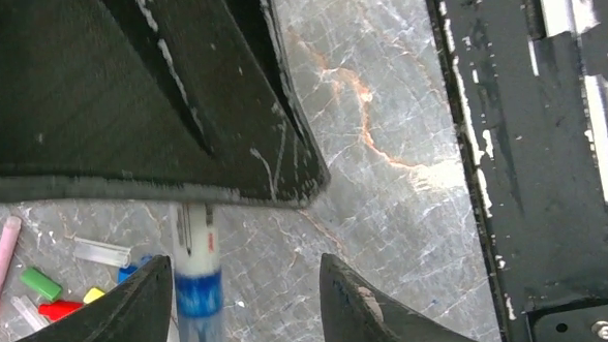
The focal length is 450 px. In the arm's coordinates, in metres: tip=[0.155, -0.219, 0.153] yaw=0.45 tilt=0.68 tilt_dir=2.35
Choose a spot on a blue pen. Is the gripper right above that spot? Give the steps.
Blue pen: at (195, 242)
Going straight down, the gripper lands at: (244, 263)
Error right in the image ≈ 0.001 m
Error up in the image ≈ 0.022 m
Image right, in the arm's axes = (cos(yaw), sin(yaw)) = (cos(0.45), sin(0.45)) = (0.900, 0.435)
Image up, in the arm's axes = (-sin(yaw), cos(yaw)) = (-0.435, 0.900)
Move = error right × image right + error up × image up = 0.001 × (0.900, 0.435) + 0.022 × (-0.435, 0.900) = (-0.009, 0.020) m
Target = tip + move = (0.155, -0.219) + (-0.009, 0.020) = (0.146, -0.199) m
Length of the move = √((-0.009)² + 0.020²) = 0.022 m
Lined up (within 0.02 m)? 0.022 ≥ 0.02, so no
